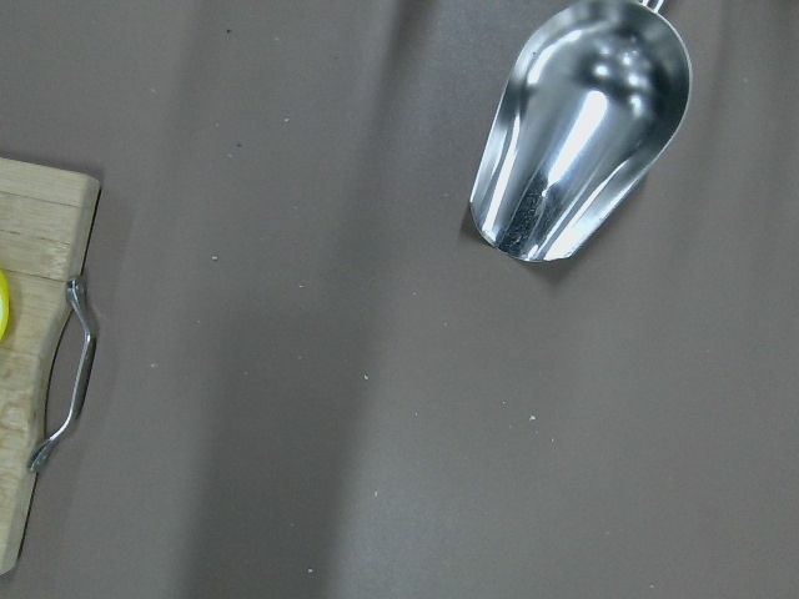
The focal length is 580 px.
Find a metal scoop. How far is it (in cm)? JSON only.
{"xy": [581, 125], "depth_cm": 33.0}
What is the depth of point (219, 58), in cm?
36.1
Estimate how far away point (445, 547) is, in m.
0.345
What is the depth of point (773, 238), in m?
0.351
